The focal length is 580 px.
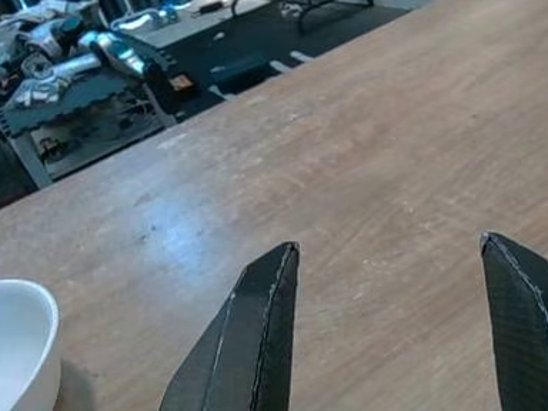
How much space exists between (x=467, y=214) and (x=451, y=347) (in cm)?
10.4

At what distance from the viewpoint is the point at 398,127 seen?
46.0 cm

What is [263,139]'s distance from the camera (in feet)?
1.710

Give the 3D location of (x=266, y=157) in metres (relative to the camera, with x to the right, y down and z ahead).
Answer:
(-0.006, -0.040, 0.485)

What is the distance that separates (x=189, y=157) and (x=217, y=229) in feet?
0.461

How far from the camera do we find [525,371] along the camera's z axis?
0.081 m

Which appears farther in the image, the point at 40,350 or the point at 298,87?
the point at 298,87

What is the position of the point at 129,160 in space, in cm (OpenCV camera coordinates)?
(-13.9, -4.4, 57.6)

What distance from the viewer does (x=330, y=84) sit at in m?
0.590

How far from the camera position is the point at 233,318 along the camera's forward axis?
0.082m

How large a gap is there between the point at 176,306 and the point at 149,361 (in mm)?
42

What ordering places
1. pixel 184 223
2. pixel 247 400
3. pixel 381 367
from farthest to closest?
pixel 184 223 > pixel 381 367 > pixel 247 400

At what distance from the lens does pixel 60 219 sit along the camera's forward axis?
510mm

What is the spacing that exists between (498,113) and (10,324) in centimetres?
35.8

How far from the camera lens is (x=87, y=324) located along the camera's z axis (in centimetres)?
36.3

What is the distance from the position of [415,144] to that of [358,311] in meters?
0.176

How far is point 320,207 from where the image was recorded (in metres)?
0.392

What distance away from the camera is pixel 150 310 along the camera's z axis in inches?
13.99

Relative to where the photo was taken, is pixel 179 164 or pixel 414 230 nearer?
pixel 414 230

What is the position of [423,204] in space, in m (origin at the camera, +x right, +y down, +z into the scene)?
(0.094, -0.001, 0.358)

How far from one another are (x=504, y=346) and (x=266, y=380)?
0.042m

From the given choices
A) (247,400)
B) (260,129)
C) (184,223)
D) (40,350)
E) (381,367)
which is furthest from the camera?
(260,129)

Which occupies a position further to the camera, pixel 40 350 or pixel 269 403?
pixel 40 350
